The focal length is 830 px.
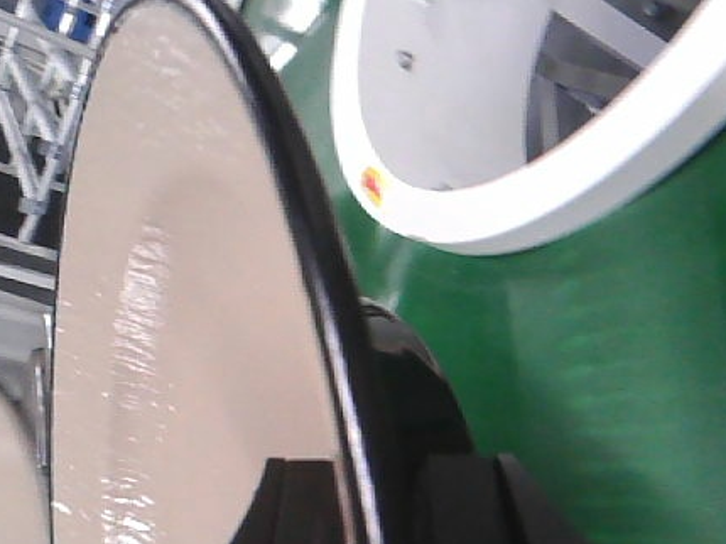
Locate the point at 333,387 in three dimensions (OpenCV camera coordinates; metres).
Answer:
(-0.004, 0.015, 0.107)

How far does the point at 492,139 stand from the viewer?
2.905 feet

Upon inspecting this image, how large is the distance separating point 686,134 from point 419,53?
43.0cm

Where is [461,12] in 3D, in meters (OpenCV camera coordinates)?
(0.106, -0.277, 0.903)

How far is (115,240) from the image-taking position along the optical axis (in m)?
0.224

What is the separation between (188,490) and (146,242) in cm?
6.3

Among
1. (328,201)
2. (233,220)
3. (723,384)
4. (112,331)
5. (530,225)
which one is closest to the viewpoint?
(328,201)

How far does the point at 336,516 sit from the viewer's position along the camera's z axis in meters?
0.098

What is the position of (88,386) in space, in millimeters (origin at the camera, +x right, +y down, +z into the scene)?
(-79, 33, 244)

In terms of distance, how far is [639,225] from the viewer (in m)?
0.521

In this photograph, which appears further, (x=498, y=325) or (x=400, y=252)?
(x=400, y=252)

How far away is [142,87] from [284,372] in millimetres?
70

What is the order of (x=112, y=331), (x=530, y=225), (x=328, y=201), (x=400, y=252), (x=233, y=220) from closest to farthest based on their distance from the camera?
(x=328, y=201) < (x=233, y=220) < (x=112, y=331) < (x=530, y=225) < (x=400, y=252)

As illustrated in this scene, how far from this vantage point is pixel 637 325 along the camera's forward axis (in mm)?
505

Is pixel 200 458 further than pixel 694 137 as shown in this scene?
No

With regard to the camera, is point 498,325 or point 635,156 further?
point 498,325

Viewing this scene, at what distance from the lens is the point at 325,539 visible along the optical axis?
9.5 centimetres

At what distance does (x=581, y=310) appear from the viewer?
1.793ft

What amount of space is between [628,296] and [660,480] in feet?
0.388

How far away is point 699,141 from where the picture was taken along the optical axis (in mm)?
484

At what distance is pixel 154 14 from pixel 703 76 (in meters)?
0.378

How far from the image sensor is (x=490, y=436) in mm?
574
